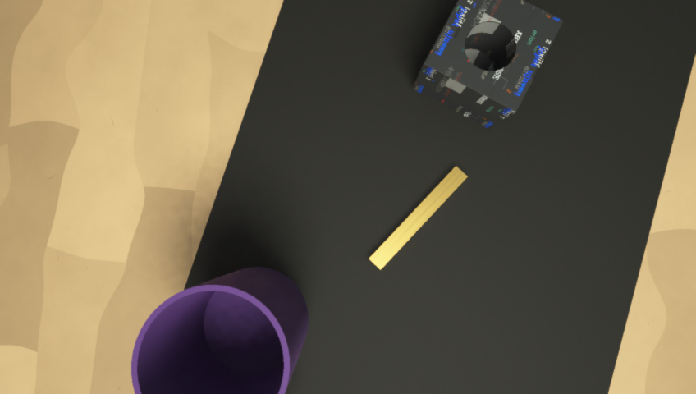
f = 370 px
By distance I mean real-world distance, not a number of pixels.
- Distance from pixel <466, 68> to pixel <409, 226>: 4.3 in
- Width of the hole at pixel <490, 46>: 1.3 in
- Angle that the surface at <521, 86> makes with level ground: 0 degrees
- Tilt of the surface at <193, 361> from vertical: 1 degree
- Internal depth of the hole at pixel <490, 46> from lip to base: 1.4 in
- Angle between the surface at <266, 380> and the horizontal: 89 degrees
